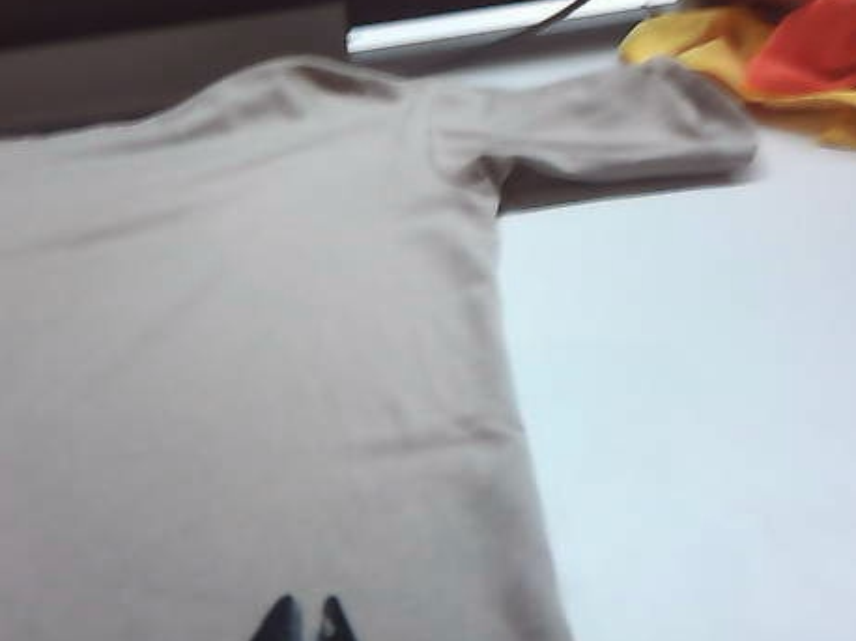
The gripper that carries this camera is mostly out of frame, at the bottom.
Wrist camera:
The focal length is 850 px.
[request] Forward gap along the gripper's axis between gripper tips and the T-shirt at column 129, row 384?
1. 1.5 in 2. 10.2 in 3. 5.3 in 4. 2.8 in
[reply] 2
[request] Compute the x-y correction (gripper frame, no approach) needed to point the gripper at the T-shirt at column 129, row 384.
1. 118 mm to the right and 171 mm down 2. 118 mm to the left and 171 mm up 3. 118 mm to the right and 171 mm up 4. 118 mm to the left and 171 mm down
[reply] 4
